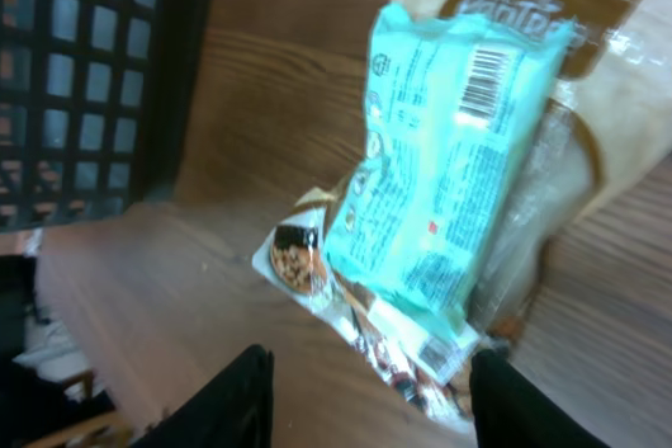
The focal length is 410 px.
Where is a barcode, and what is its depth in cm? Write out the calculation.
Pixel: (490, 60)
Edge pixels: (475, 117), (492, 50)
Apparent size = √((492 − 475)² + (117 − 50)²) = 69 px
Actual size ≈ 2.4 cm
Depth = focal length × actual size ÷ apparent size = 410 × 2.4 ÷ 69 = 14.3 cm
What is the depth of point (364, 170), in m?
0.187
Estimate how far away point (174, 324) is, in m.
0.391
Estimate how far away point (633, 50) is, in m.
0.146
